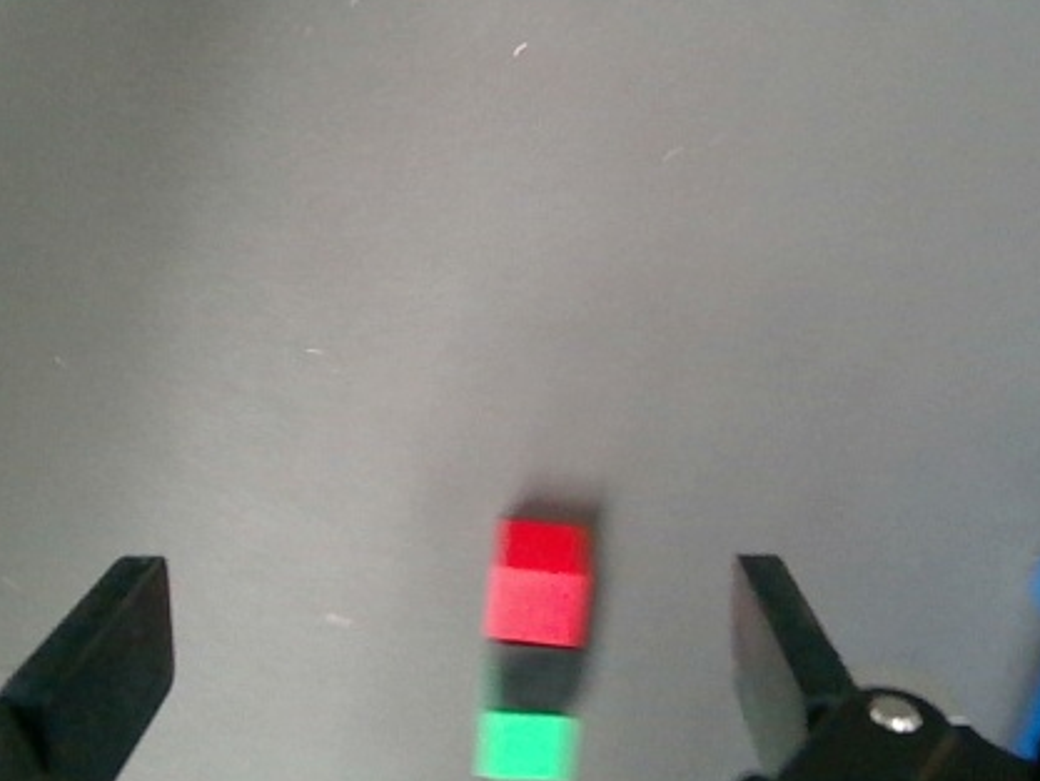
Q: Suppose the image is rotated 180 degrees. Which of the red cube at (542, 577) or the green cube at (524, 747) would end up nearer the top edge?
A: The green cube
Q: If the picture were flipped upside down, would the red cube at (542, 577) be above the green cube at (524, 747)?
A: No
